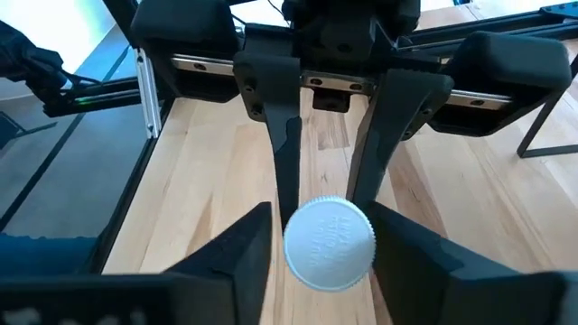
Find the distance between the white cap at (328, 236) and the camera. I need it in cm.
9.5 cm from the camera.

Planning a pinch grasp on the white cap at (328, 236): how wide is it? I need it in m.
Close to 0.029 m.

